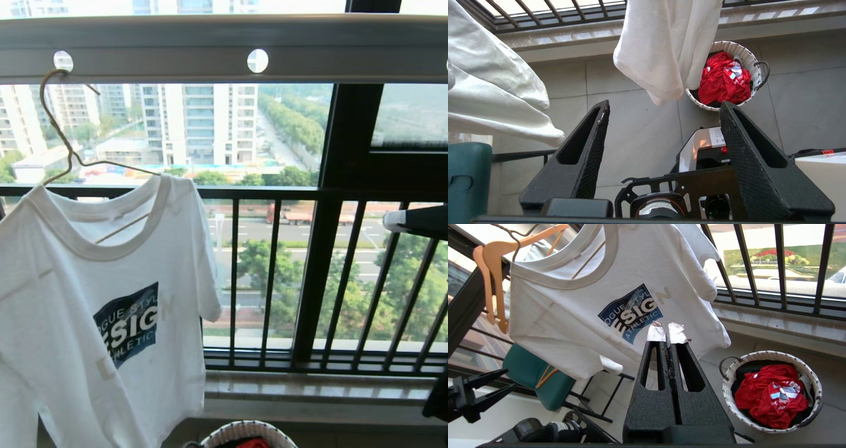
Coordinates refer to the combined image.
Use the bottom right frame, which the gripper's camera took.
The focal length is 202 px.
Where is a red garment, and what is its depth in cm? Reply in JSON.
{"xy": [771, 395], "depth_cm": 84.1}
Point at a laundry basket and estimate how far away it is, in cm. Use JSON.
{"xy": [727, 398], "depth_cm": 97.0}
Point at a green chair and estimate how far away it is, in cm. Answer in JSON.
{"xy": [535, 380], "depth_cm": 133.2}
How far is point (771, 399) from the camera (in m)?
0.832
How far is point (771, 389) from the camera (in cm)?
85.5
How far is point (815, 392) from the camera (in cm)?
79.4
